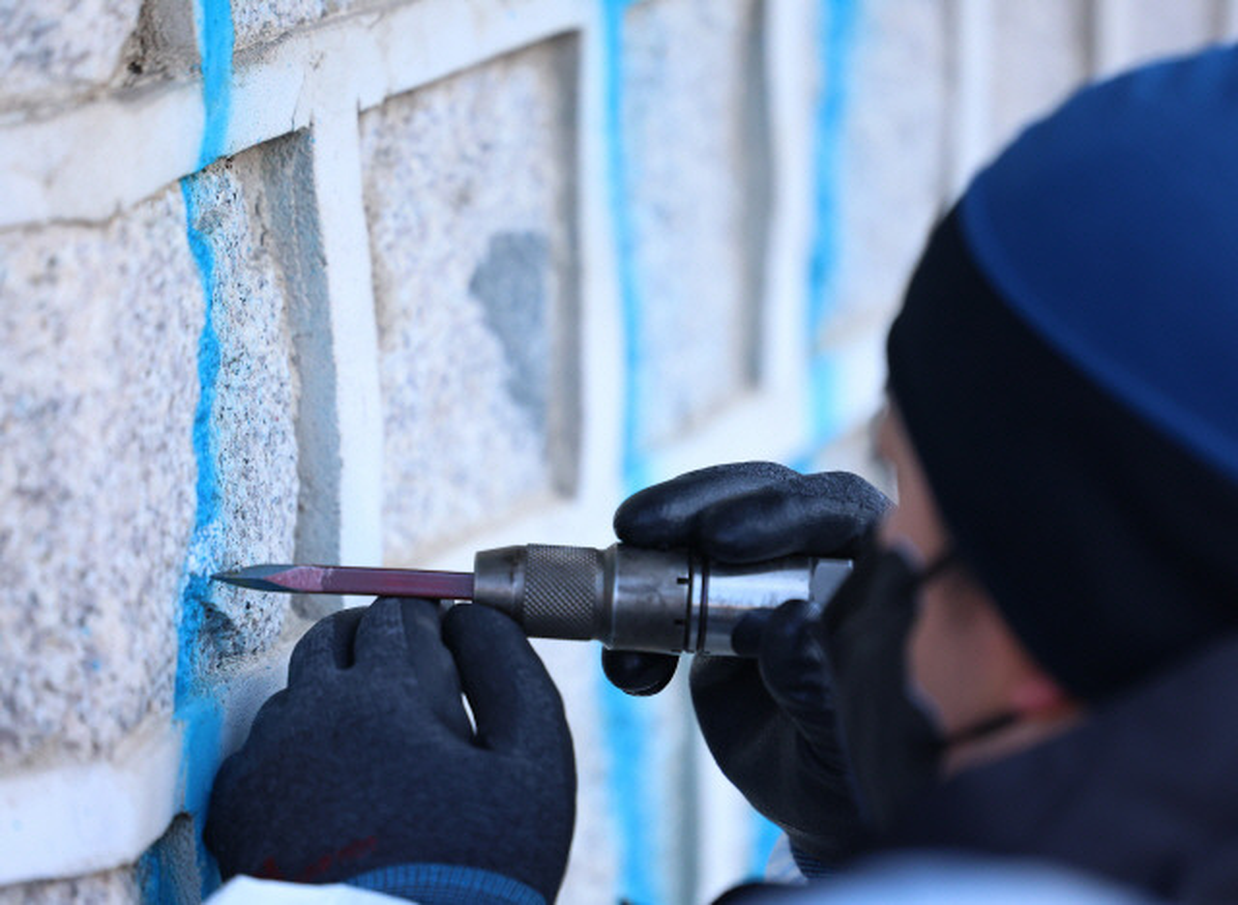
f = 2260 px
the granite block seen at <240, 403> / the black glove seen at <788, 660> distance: 10.8 inches
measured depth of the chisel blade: 38.6 inches
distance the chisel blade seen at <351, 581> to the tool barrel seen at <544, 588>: 3.4 inches
